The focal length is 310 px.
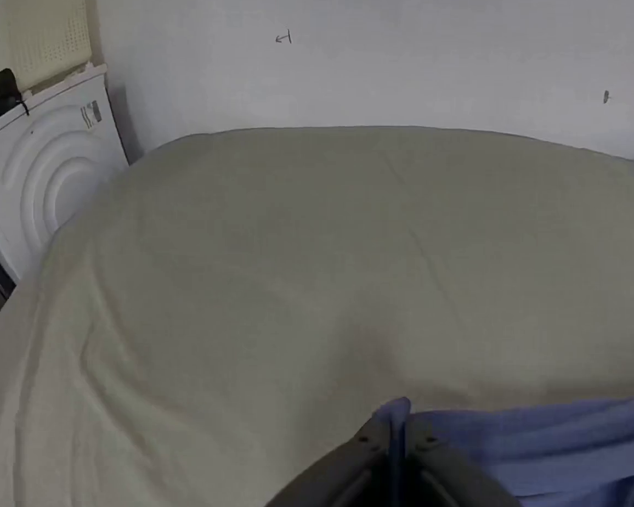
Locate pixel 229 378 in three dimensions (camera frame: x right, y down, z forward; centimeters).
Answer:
(-8.1, 10.6, 25.5)

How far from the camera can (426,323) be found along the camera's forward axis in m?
0.266

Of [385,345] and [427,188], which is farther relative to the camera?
[427,188]

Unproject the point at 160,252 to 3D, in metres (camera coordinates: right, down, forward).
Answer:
(-0.230, -0.007, 0.430)

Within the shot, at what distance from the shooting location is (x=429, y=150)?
2.036 feet

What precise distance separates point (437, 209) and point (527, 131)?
0.632 meters

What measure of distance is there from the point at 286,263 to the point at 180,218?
9.87 inches

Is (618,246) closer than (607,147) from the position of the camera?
Yes

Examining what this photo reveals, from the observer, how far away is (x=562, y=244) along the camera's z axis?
0.326m

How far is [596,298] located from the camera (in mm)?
248

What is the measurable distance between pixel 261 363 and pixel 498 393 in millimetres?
203

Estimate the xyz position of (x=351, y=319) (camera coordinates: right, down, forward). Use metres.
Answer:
(0.031, 0.061, 0.284)

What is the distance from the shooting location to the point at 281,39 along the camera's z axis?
76.3 centimetres

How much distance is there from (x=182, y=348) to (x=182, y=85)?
0.936 metres

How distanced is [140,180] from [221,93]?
38.2 centimetres

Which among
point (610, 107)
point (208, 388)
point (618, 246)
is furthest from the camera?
point (610, 107)

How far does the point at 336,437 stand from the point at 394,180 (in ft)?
1.364

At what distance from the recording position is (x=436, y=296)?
290mm

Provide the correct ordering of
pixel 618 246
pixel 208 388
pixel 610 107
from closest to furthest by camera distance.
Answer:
1. pixel 208 388
2. pixel 618 246
3. pixel 610 107

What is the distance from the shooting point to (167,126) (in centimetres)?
99.4

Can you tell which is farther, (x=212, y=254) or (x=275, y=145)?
(x=275, y=145)

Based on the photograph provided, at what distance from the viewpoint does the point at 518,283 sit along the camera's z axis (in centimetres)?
28.5

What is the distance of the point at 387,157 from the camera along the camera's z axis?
59.6 cm
